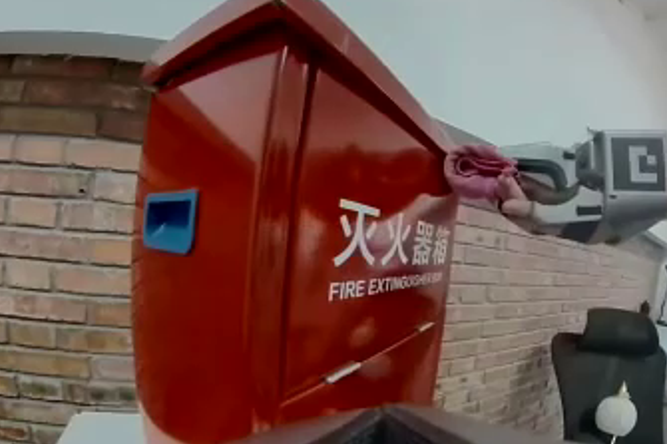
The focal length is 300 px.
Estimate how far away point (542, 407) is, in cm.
126.1
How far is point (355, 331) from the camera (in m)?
0.216
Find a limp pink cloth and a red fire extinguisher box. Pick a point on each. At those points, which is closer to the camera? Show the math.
Limp pink cloth: at (472, 166), depth ≈ 29.8 cm
Red fire extinguisher box: at (295, 229), depth ≈ 15.3 cm
Compare the depths: 15.3 < 29.8
Answer: red fire extinguisher box
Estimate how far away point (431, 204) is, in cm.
31.0
